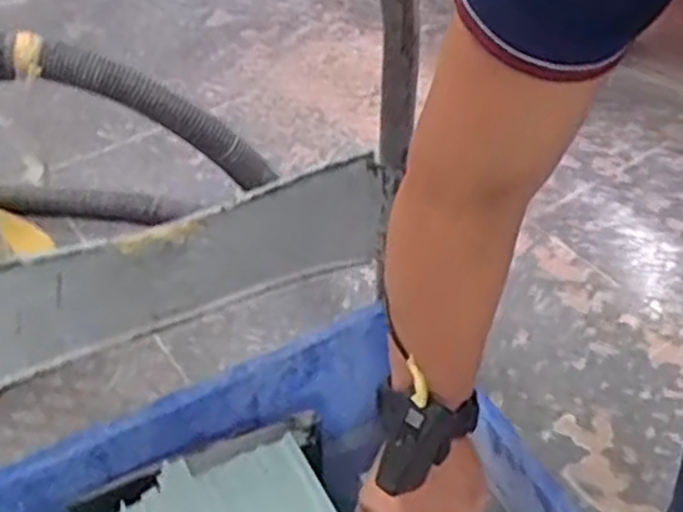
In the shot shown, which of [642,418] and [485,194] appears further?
[642,418]

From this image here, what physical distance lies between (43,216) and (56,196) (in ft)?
0.149

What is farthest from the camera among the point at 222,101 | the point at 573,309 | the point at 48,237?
the point at 222,101

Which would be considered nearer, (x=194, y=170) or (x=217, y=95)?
(x=194, y=170)

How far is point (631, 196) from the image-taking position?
4.630 feet

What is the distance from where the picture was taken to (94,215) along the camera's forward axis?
1.356m

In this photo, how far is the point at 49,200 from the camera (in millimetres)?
1407

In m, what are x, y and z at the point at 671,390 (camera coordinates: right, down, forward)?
(0.448, 0.182, 1.114)

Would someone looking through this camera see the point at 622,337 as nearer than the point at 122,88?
No

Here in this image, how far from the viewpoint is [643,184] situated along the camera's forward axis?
4.714ft

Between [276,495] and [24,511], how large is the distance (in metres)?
0.225

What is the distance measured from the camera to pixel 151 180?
143.6cm

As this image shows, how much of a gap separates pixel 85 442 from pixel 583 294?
812mm

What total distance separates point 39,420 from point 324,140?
719 mm

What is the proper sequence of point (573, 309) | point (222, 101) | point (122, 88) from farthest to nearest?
point (222, 101), point (573, 309), point (122, 88)

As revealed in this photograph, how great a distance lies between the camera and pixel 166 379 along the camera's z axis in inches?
44.59

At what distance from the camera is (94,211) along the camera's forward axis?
4.450 feet

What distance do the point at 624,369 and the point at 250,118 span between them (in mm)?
864

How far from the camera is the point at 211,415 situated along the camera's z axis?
0.718 metres

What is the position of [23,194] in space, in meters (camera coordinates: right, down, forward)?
(-0.549, -0.107, 1.408)

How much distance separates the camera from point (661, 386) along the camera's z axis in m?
1.117

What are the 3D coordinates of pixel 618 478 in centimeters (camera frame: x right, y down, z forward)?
(34.1, 27.4, 101.1)

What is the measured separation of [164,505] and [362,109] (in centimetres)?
111.1
